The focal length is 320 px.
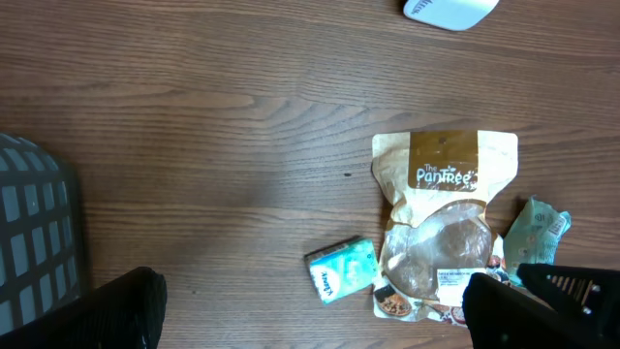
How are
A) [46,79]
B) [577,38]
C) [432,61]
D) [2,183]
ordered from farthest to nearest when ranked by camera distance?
1. [577,38]
2. [432,61]
3. [46,79]
4. [2,183]

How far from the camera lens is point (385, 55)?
370mm

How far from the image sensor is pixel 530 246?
15.39 inches

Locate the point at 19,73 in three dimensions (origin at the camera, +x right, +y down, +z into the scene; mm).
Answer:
(-288, -101, 307)

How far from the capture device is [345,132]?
14.46 inches

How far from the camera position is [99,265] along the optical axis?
1.084ft

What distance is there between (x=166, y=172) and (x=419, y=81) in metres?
0.31

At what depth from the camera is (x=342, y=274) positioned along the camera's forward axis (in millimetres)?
347

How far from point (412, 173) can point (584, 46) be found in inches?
12.52

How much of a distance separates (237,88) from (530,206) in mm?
388

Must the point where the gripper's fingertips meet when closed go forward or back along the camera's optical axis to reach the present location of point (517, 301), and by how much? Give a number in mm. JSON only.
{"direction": "back", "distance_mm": 22}

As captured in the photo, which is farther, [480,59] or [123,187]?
[480,59]

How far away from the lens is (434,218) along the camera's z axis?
13.49 inches

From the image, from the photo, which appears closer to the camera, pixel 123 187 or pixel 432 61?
pixel 123 187

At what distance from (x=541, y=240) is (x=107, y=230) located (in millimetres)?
509

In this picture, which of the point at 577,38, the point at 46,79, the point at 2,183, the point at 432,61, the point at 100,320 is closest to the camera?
the point at 100,320

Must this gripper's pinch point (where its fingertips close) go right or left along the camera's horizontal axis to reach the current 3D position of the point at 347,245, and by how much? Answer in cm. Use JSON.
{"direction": "right", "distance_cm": 4.0}

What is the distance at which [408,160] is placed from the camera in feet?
1.14

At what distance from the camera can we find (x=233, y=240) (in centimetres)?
35.3

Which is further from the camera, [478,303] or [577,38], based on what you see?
[577,38]

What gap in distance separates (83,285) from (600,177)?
653mm

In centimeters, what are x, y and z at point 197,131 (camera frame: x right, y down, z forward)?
(-12.4, -4.8, 33.9)

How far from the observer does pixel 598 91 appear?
1.398ft

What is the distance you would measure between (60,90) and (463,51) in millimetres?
453

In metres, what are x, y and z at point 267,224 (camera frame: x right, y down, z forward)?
(-0.051, 0.055, 0.358)

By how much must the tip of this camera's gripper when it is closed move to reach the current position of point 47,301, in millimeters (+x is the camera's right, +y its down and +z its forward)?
(-198, 61, 139)

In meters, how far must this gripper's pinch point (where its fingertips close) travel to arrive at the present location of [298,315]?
0.31
